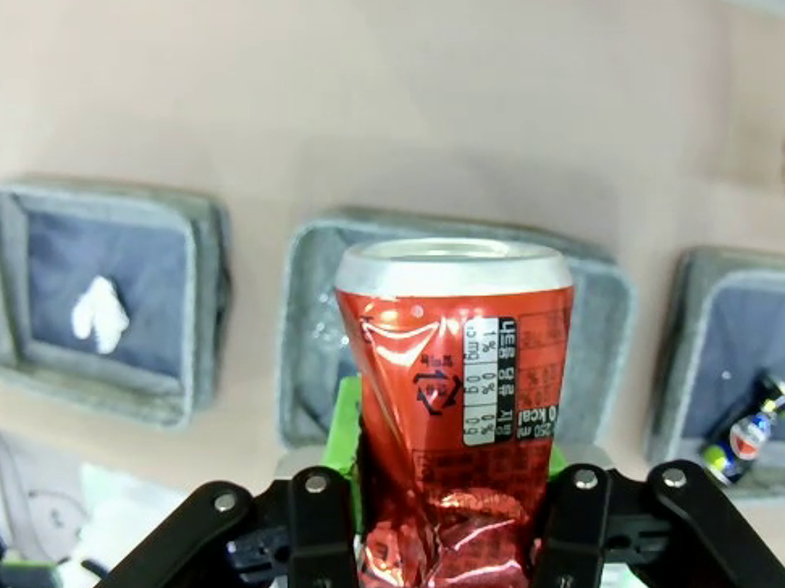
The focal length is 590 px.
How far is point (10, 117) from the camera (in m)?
0.58
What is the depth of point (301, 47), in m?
0.53
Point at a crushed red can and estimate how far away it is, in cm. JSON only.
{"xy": [454, 417], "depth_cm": 10.5}
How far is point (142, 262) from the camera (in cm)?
57.7
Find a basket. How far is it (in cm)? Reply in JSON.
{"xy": [714, 283], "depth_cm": 42.6}
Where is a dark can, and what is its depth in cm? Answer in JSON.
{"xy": [742, 432], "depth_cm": 48.3}
